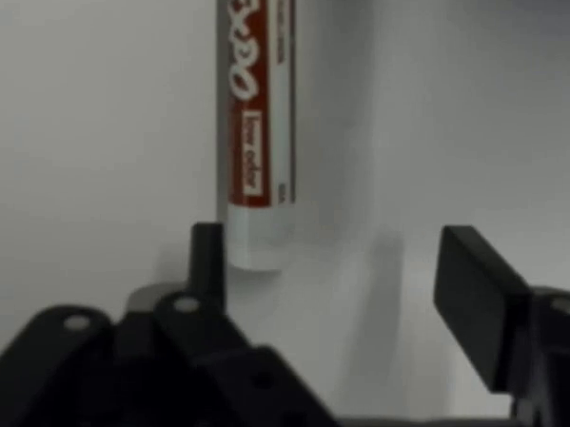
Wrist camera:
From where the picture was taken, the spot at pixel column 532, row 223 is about 20 centimeters away.
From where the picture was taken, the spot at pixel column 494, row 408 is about 22 centimeters away.
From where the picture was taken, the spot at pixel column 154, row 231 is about 20 centimeters away.
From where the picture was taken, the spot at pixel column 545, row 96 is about 20 centimeters away.
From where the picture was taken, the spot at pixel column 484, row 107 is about 20 centimeters away.
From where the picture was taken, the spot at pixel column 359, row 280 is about 21 centimeters away.
